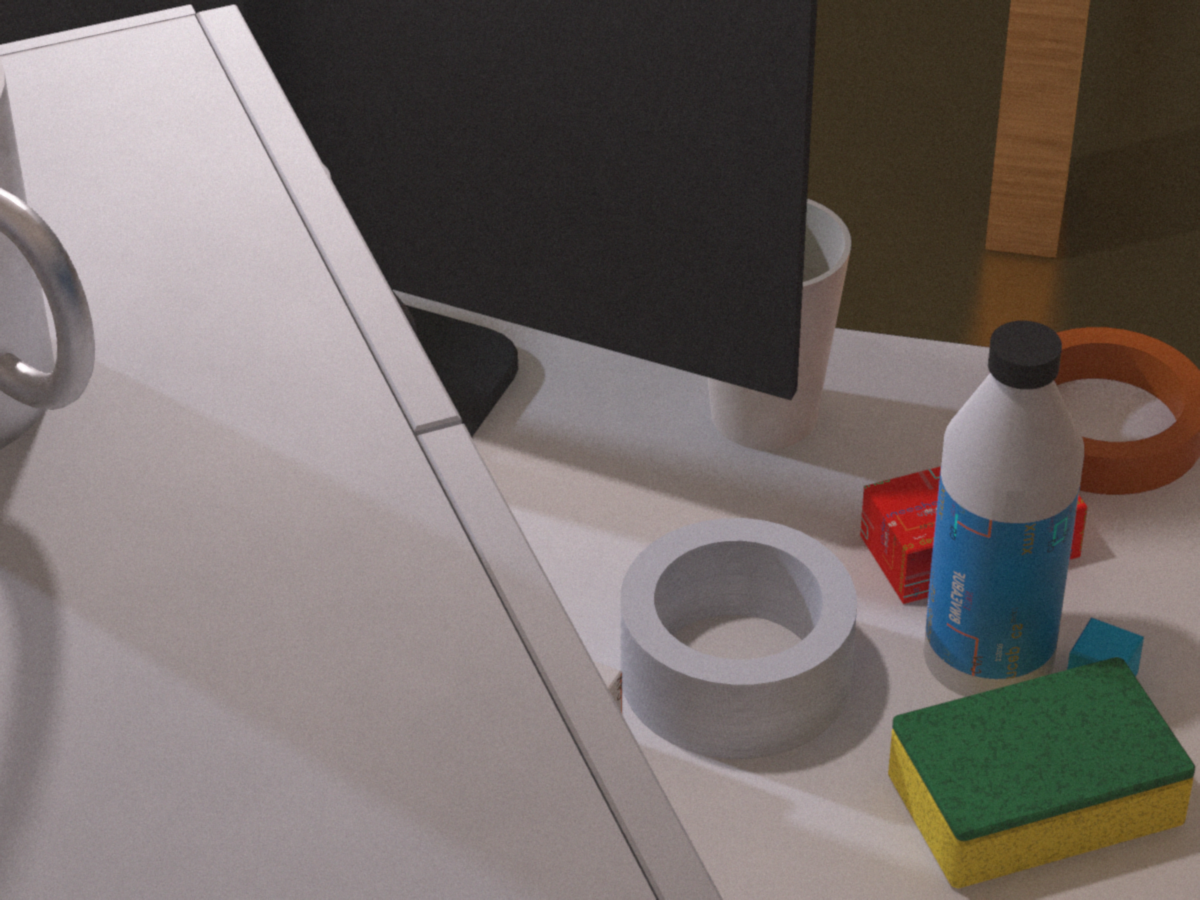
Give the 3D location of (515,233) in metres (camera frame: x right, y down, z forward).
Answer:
(-0.039, -0.100, 1.324)

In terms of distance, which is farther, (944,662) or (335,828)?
(944,662)

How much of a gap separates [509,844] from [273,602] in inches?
4.12

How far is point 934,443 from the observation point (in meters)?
1.440

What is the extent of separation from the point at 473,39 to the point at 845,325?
1.581 m

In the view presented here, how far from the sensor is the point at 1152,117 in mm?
3073

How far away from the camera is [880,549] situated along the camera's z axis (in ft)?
4.481

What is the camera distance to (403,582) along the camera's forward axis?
29.85 inches

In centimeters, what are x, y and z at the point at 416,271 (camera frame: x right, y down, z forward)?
(-8.7, -8.5, 136.6)

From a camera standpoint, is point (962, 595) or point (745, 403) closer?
point (962, 595)

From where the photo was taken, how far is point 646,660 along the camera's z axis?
4.165 feet

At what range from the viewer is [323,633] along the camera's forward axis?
74.4 centimetres

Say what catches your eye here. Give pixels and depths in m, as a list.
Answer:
- sponge (1039, 771): 1.226 m

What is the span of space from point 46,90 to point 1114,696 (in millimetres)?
567

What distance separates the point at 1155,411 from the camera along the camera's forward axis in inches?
57.38

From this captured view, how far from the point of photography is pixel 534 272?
1334mm

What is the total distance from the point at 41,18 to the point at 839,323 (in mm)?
1537

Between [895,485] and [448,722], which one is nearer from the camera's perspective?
[448,722]
